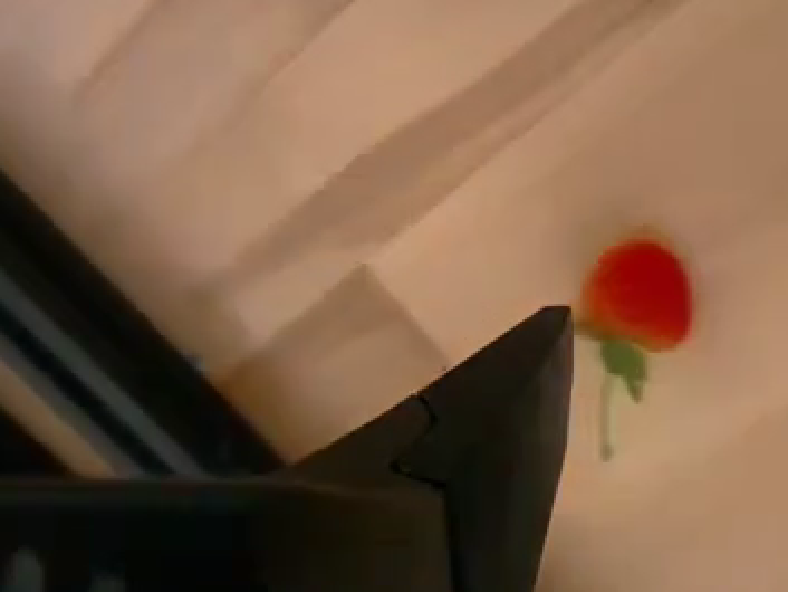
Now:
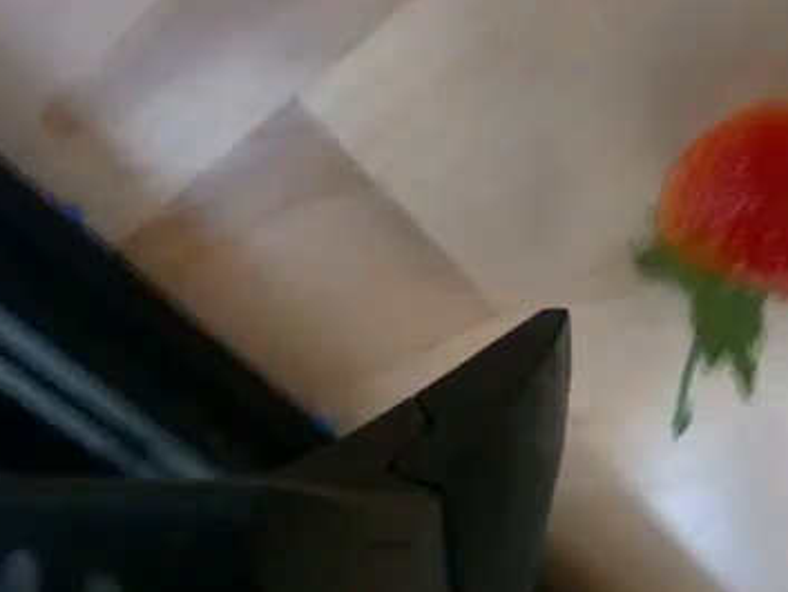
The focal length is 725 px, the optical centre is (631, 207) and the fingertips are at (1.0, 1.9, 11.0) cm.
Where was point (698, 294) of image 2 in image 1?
[605, 343]
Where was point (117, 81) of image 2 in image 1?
[243, 269]
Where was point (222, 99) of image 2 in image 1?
[311, 272]
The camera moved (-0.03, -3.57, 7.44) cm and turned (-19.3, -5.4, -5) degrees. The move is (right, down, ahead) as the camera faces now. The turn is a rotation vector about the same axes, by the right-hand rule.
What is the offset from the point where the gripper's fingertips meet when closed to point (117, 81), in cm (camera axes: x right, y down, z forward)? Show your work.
Match in image 1: (243, 269)
Lens distortion: small
Without the rotation = (243, 269) rotated by (19.3, 5.4, 5) degrees = (322, -8)
Disparity in x = 322 − 117 = 205 px
Pixels from centre = 322 − 631 = -309 px
Depth = (focal length × move right − pixels from centre × move ahead) / disparity = (725 × (-0.03) − (-309) × 7.44) / 205 = (-21.75 − (-2298.96)) / 205 = 2277.21 / 205 = 11.1 cm
Right of the camera = (x − centre x) × depth / focal length = (117 − 631) × 11.1 / 725 = -7.9 cm
Down from the camera = (y − centre y) × depth / focal length = (81 − 207) × 11.1 / 725 = -1.9 cm
From the fingertips = (right, down, depth) − fingertips = (-7.9, -1.9, 11.1) − (1.0, 1.9, 11.0) = (-8.9, -3.8, 0.1) cm
Would the fingertips close on that exact spot? no
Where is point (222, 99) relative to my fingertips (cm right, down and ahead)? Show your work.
Match in image 1: (311, 272)
Lens distortion: small
Without the rotation = (311, 272) rotated by (19.3, 5.4, 5) degrees = (387, 1)
Disparity in x = 387 − 222 = 165 px
Pixels from centre = 387 − 631 = -244 px
Depth = (focal length × move right − pixels from centre × move ahead) / disparity = (725 × (-0.03) − (-244) × 7.44) / 165 = (-21.75 − (-1815.36)) / 165 = 1793.61 / 165 = 10.9 cm
Right of the camera = (x − centre x) × depth / focal length = (222 − 631) × 10.9 / 725 = -6.1 cm
Down from the camera = (y − centre y) × depth / focal length = (99 − 207) × 10.9 / 725 = -1.6 cm
From the fingertips = (right, down, depth) − fingertips = (-6.1, -1.6, 10.9) − (1.0, 1.9, 11.0) = (-7.1, -3.5, -0.1) cm
Would the fingertips close on that exact spot? no
